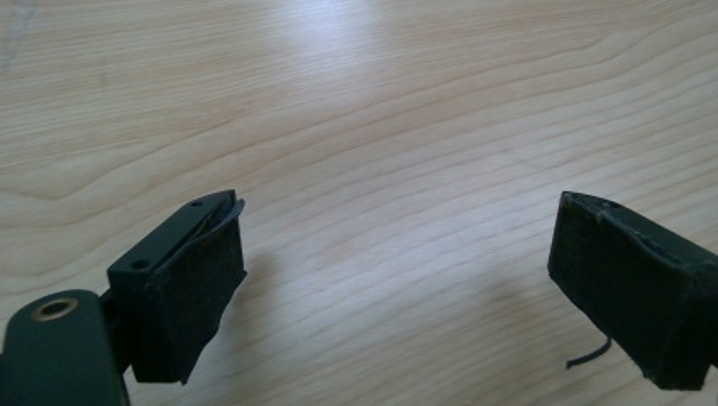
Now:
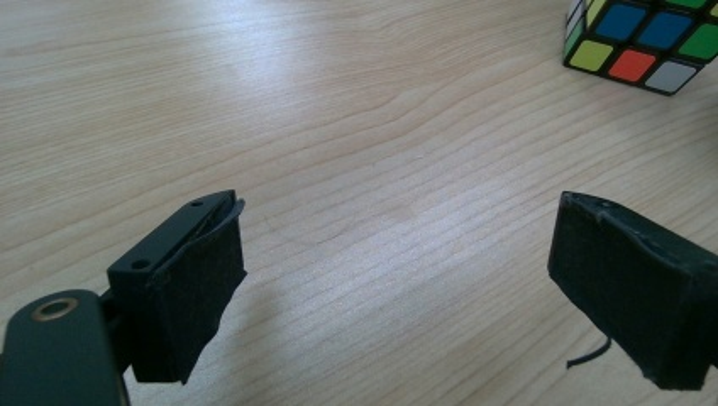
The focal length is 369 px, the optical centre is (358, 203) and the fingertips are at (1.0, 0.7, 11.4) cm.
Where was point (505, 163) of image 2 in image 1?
out of view
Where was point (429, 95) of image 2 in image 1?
[639, 39]
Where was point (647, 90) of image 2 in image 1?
out of view
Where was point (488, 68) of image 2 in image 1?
[700, 16]
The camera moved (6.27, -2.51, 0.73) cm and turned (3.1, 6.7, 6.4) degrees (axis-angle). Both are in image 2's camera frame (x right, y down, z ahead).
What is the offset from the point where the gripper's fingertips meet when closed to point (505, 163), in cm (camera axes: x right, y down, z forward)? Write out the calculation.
In image 1: out of view, so can't triangulate
Estimated depth ~ 15.3 cm
Right of the camera = (x - centre x) * depth / focal length = (505 - 358) * 15.3 / 369 = 6.1 cm
Down from the camera = (y - centre y) * depth / focal length = (163 - 203) * 15.3 / 369 = -1.7 cm
Offset = (right, down, depth) - fingertips = (6.1, -1.7, 15.3) - (1.0, 0.7, 11.4) = (5.1, -2.4, 3.9) cm
Between the fingers? no
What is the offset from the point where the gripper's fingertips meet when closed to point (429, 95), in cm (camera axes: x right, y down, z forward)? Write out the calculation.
In image 1: (639, 39)
Lens distortion: small
Corrected for the turn = (639, 39) rotated by (-3.1, -6.7, -6.4) degrees = (554, 48)
Shift in x = 554 - 429 = 125 px
Pixels from centre = 554 - 358 = 196 px
Depth = (focal length * move right - pixels from centre * move ahead) / shift = (369 * 6.27 - 196 * 0.73) / 125 = (2313.63 - 143.08) / 125 = 2170.55 / 125 = 17.4 cm
Right of the camera = (x - centre x) * depth / focal length = (429 - 358) * 17.4 / 369 = 3.3 cm
Down from the camera = (y - centre y) * depth / focal length = (95 - 203) * 17.4 / 369 = -5.1 cm
Offset = (right, down, depth) - fingertips = (3.3, -5.1, 17.4) - (1.0, 0.7, 11.4) = (2.3, -5.8, 6.0) cm
Between the fingers? no
